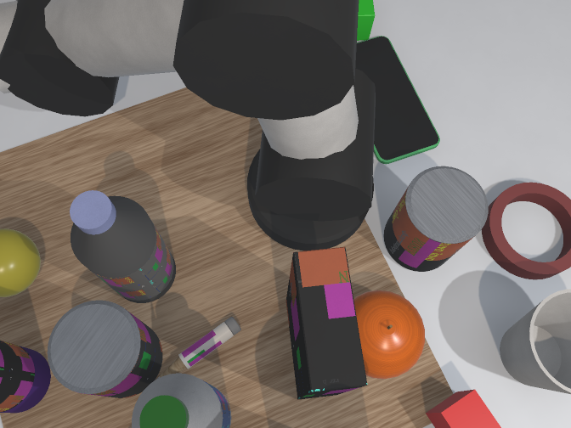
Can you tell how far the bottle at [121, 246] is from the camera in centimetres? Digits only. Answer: 43.5
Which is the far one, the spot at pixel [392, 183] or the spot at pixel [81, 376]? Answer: spot at pixel [392, 183]
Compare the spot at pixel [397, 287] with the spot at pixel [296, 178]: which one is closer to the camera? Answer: spot at pixel [296, 178]
